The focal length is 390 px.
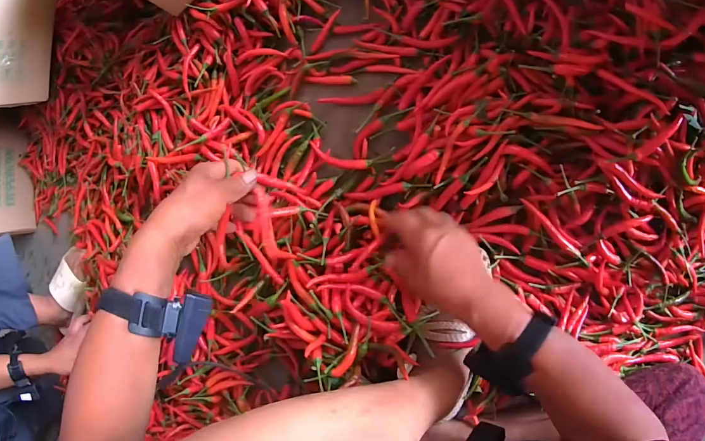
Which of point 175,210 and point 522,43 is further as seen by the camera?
point 522,43

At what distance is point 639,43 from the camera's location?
288 millimetres

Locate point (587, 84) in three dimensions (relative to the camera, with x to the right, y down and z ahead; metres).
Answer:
(0.267, -0.155, 0.366)

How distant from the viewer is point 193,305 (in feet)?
1.085

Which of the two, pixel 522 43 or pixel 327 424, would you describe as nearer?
pixel 327 424

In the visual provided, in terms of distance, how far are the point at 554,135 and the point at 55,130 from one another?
3.003 ft

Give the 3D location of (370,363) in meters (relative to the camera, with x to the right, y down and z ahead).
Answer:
(0.023, 0.184, 0.479)

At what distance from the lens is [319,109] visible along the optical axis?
0.518 meters

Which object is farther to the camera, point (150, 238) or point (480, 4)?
point (480, 4)

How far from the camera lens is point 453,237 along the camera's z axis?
0.366 meters

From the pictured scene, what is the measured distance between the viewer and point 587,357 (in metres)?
0.274

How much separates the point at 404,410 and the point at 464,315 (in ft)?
0.331

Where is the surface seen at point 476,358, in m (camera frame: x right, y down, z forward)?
(0.126, 0.139, 0.364)

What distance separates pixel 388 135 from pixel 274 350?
0.340 metres

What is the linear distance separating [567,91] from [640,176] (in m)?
0.125

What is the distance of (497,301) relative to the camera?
328 mm

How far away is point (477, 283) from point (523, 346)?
0.072m

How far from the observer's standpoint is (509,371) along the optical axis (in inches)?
12.92

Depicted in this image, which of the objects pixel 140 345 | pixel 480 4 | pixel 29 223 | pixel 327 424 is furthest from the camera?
pixel 29 223

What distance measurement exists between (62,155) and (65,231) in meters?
0.180

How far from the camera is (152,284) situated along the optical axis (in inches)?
11.81

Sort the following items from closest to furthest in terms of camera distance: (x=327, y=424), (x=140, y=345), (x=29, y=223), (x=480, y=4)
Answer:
(x=327, y=424)
(x=140, y=345)
(x=480, y=4)
(x=29, y=223)

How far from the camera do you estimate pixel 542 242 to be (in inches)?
16.93
